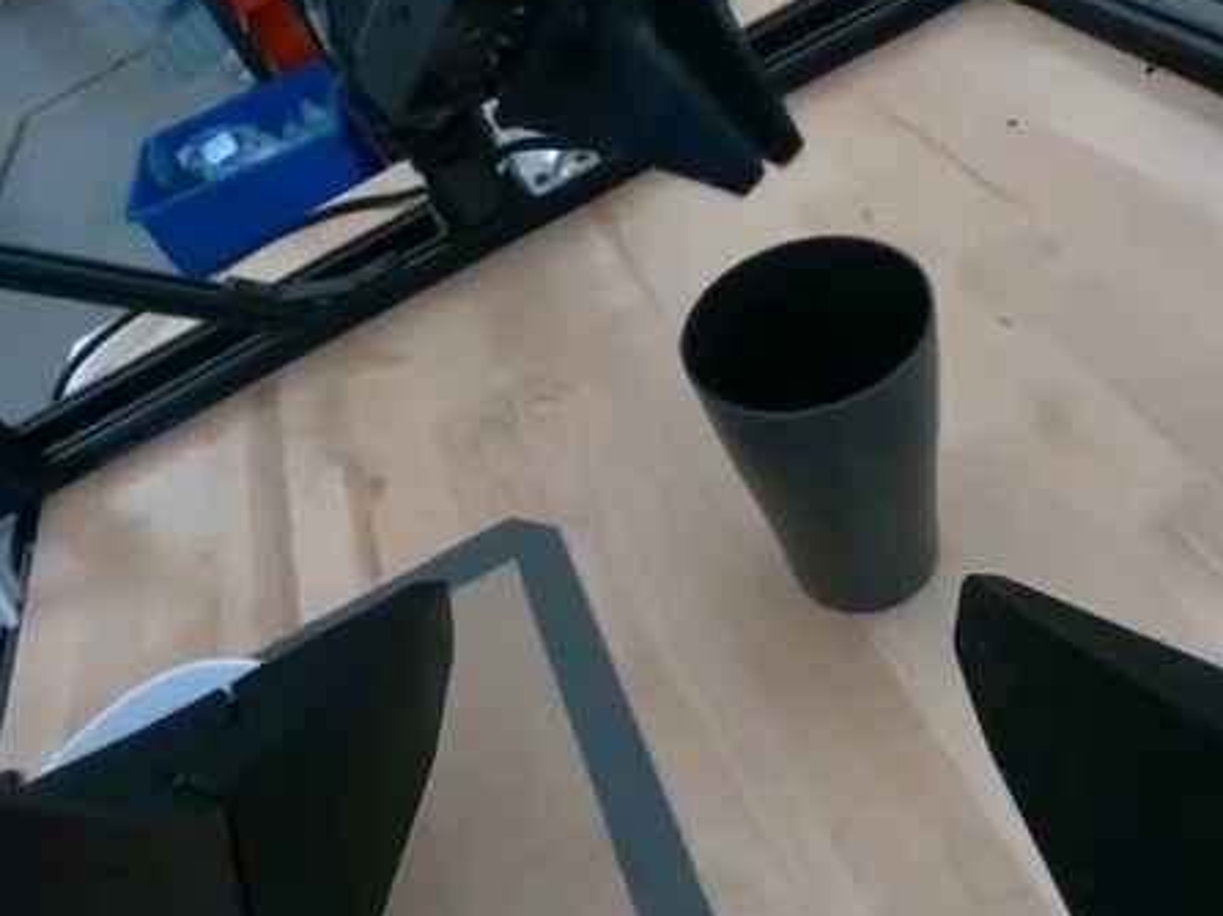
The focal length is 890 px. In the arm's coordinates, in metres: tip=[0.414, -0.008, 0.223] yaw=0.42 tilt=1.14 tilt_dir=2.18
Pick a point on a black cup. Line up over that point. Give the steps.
Black cup: at (810, 327)
Going straight down, the gripper lands: below the picture
Gap right in the picture: about 0.014 m
Gap up in the picture: about 0.182 m
Picture right, in the arm's axes = (cos(yaw), sin(yaw)) = (cos(0.42), sin(0.42)) = (0.913, 0.408)
Picture up, in the arm's axes = (-sin(yaw), cos(yaw)) = (-0.408, 0.913)
Move = gap right * picture right + gap up * picture up = 0.014 * (0.913, 0.408) + 0.182 * (-0.408, 0.913) = (-0.061, 0.172) m
New position = tip + move = (0.414, -0.008) + (-0.061, 0.172) = (0.353, 0.164) m
Distance to move = sqrt((-0.061)^2 + 0.172^2) = 0.182 m
Lined up already (within 0.02 m)? 0.182 >= 0.02, so no
